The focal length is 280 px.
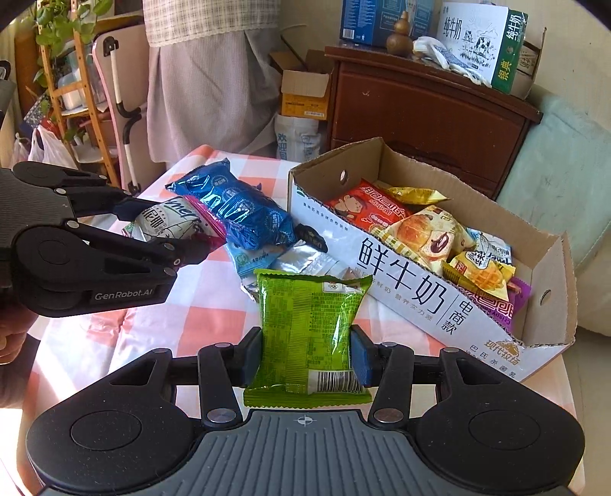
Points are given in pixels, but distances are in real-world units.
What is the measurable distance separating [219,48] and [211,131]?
22.6cm

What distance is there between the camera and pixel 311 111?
0.685m

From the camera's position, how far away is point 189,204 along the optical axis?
0.190m

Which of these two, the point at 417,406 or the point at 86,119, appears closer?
the point at 417,406

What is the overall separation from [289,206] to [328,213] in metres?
0.052

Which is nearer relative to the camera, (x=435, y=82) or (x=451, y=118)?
(x=435, y=82)

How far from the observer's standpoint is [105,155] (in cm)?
66.8

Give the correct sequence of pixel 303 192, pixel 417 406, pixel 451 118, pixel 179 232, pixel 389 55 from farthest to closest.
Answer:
pixel 451 118
pixel 389 55
pixel 303 192
pixel 417 406
pixel 179 232

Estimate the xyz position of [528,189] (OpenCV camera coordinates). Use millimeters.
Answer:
(467, -156, 449)

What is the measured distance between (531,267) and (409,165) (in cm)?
22.1

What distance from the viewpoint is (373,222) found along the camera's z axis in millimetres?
278

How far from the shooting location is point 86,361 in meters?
0.198

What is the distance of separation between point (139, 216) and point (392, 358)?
181 mm

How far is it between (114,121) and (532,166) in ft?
3.458

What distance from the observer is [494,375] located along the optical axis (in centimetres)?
6.6

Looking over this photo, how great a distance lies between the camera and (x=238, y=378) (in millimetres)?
92

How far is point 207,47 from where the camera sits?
0.493m

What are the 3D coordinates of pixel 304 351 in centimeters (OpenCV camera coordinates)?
(-0.1, 4.2, 13.1)

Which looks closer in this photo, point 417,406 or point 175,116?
point 417,406

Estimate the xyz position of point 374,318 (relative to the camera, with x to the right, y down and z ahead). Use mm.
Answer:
(61, 49, 250)

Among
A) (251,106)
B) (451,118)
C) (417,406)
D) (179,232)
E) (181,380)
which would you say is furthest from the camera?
(251,106)

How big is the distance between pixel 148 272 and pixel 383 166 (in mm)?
352

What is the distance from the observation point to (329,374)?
0.126 meters
